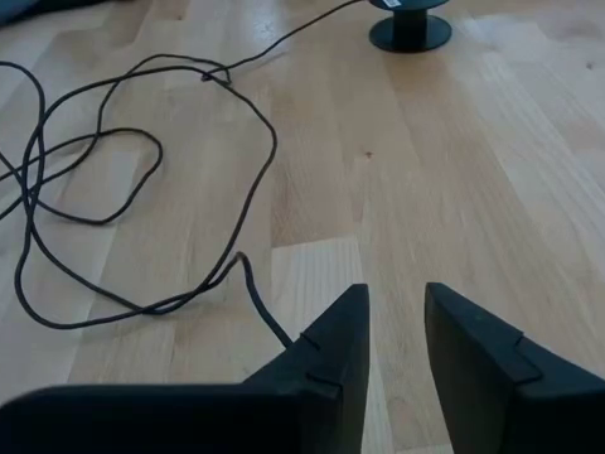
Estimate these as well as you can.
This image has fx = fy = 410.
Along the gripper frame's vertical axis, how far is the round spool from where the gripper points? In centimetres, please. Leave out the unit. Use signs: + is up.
8.8
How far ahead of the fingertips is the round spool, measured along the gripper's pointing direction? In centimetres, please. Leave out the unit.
26.4
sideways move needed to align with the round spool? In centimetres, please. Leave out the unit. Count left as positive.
-3.4
